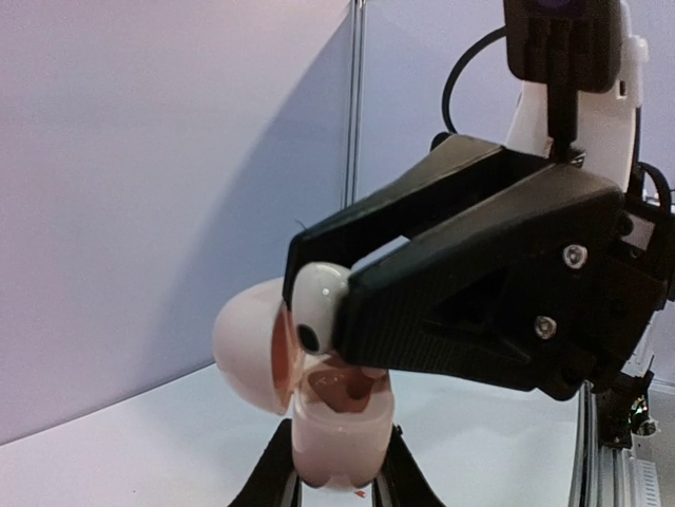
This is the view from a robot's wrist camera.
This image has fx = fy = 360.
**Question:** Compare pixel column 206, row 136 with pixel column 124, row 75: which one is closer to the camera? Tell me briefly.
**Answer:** Pretty sure it's pixel column 124, row 75.

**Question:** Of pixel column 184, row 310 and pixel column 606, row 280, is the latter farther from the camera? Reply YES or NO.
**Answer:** NO.

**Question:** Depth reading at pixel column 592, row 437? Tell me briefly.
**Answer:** Close to 46.5 centimetres.

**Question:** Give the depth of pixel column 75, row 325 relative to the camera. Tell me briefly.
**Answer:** Its depth is about 46.1 centimetres.

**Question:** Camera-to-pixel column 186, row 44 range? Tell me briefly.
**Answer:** 52.9 centimetres or so.

